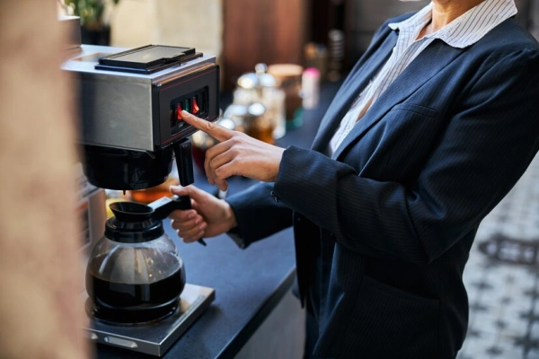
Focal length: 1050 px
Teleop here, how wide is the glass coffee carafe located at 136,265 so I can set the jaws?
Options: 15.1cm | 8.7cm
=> 15.1cm
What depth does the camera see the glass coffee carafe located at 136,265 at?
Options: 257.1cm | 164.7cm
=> 164.7cm
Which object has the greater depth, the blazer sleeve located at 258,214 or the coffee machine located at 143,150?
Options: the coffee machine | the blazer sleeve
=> the blazer sleeve
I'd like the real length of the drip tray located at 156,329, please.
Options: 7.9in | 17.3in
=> 7.9in
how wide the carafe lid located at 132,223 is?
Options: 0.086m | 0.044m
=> 0.086m
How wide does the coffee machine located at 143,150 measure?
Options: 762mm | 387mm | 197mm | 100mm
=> 197mm
